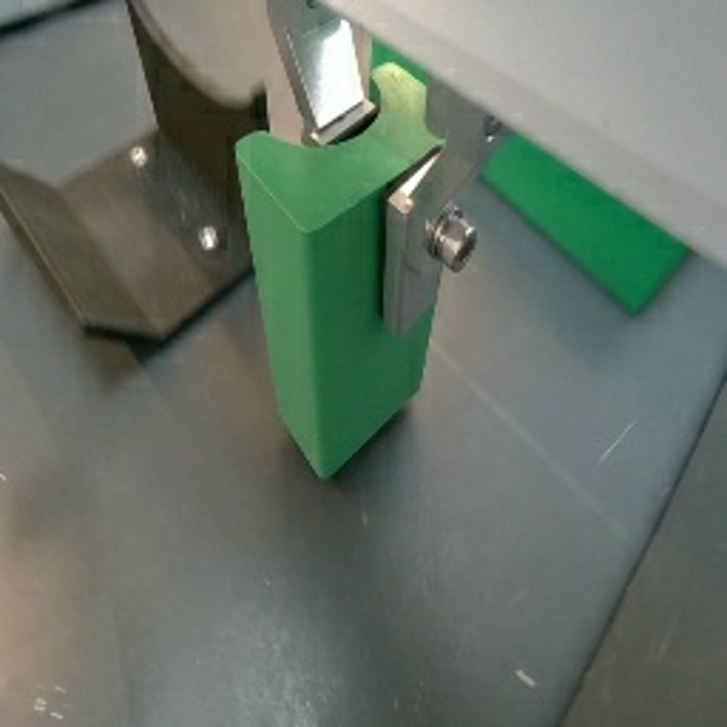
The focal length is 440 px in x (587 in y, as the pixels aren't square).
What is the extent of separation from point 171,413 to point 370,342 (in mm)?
104

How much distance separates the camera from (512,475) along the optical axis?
0.20m

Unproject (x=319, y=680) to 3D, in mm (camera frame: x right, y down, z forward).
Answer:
(-13, 87, 161)

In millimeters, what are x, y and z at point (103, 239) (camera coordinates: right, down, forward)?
(-140, -51, 244)

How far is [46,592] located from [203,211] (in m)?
0.16

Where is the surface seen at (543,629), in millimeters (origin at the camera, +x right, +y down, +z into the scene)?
(74, 78, 172)

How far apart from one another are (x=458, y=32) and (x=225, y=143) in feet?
0.61

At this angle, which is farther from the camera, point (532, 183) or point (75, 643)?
point (532, 183)

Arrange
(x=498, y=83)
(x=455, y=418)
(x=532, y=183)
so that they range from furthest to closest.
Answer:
(x=532, y=183) > (x=455, y=418) > (x=498, y=83)

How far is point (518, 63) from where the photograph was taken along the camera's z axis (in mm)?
68

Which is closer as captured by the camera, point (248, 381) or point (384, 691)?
point (384, 691)

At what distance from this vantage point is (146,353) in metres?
0.22

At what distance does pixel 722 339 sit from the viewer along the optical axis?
24.0 cm

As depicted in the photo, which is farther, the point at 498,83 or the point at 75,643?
the point at 75,643

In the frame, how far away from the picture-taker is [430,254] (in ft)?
0.43

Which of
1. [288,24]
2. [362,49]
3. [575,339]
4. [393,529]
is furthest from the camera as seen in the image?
[362,49]

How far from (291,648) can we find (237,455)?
66mm

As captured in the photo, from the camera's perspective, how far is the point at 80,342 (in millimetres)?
222

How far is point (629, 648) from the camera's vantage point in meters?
0.15

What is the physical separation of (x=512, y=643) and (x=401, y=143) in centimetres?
14.3

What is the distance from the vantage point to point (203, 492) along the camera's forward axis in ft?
0.62

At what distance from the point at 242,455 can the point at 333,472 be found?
0.136 feet

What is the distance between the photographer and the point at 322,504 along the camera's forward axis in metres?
0.19
